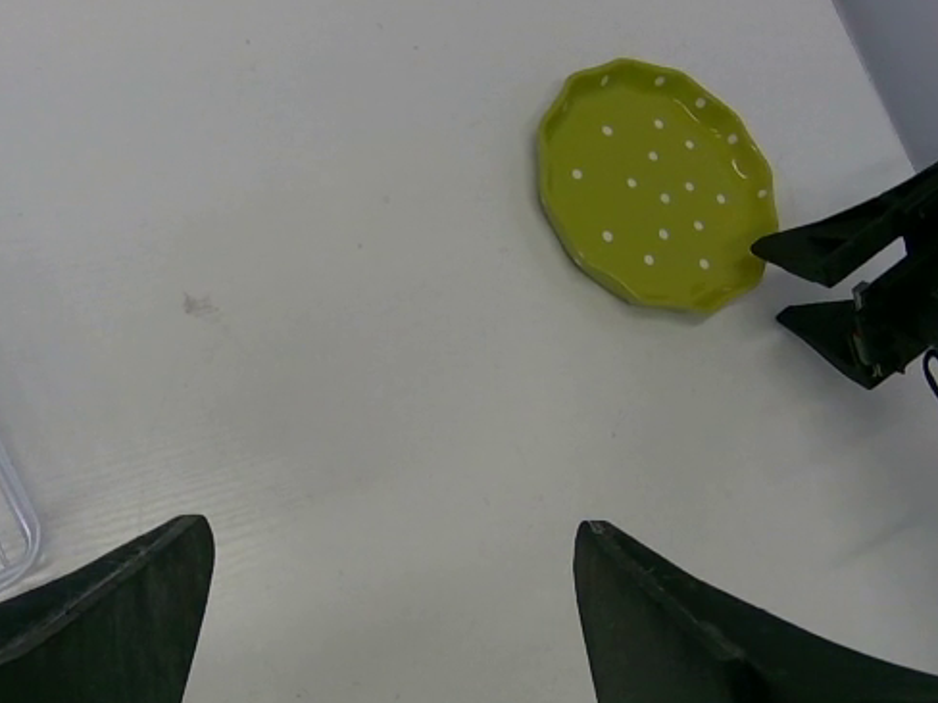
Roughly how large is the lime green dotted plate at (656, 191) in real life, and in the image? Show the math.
Actual span: about 19.1 cm
Edges: (592, 70), (720, 306)
Span in the image = sqrt((720 - 592)^2 + (306 - 70)^2) = 268 px
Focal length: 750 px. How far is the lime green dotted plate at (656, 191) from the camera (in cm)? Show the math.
Distance from the camera = focal length * actual span / span in the image = 750 * 19.1 / 268 = 53.5 cm
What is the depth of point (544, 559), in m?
0.456
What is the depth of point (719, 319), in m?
0.538
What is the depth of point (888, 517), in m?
0.548
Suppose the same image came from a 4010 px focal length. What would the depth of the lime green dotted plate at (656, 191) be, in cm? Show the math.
Distance from the camera = focal length * actual span / span in the image = 4010 * 19.1 / 268 = 285.8 cm
